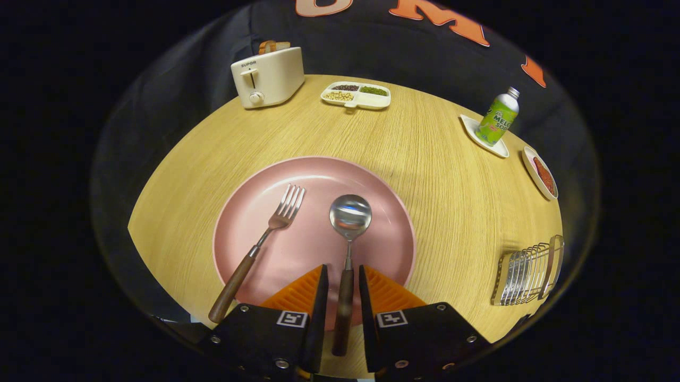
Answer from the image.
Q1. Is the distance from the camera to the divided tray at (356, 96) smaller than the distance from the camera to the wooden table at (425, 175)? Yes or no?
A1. no

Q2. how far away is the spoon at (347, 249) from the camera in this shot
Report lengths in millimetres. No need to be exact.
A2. 161 mm

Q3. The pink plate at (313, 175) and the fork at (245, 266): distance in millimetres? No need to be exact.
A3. 145 mm

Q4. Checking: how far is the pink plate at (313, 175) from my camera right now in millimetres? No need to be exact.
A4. 214 mm

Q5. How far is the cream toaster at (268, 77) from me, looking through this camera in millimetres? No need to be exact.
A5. 249 mm

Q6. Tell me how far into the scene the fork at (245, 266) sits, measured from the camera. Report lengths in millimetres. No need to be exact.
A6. 135 mm

